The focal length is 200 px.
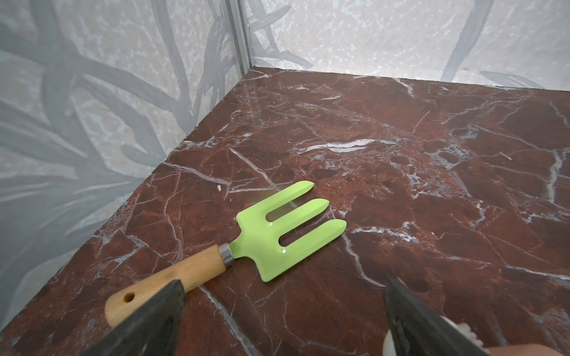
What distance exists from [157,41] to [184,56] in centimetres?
4.5

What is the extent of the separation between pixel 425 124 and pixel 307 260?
23.6 centimetres

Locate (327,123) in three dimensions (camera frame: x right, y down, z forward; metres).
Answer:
(0.062, -0.071, 0.285)

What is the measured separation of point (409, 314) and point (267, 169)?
0.187 meters

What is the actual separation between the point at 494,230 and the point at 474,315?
0.255 ft

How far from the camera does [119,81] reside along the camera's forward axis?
0.789 ft

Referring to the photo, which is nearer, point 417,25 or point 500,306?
point 500,306

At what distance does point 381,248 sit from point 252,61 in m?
0.425

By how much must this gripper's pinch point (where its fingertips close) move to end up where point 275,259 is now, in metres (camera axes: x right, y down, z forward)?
(-0.007, 0.014, 0.073)

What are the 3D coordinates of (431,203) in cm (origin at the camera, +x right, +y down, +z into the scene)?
(14.4, 2.5, 19.5)

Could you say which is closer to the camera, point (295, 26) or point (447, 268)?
point (447, 268)

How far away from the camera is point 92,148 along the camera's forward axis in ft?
0.752

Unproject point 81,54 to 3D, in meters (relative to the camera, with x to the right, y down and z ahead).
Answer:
(-0.209, -0.118, 0.205)

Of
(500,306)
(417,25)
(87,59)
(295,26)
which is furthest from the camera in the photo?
(295,26)

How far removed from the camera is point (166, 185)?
238mm

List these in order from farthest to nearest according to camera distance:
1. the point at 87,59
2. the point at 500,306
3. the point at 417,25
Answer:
the point at 417,25, the point at 87,59, the point at 500,306

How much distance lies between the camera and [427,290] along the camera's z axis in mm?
151

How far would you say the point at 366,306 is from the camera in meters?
0.148

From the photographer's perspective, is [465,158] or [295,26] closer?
[465,158]

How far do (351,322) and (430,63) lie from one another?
0.405 m

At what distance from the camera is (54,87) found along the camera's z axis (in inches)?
7.57

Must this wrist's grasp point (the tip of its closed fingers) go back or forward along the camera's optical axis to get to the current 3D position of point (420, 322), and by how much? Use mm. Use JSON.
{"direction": "back", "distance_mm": 25}

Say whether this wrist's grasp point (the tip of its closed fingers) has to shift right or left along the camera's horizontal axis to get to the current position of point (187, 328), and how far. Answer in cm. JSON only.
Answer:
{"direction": "left", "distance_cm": 7.2}

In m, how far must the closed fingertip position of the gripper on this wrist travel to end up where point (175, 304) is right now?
0.048

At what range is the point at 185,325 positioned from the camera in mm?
150

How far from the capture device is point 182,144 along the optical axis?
0.283 metres

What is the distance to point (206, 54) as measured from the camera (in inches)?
14.00
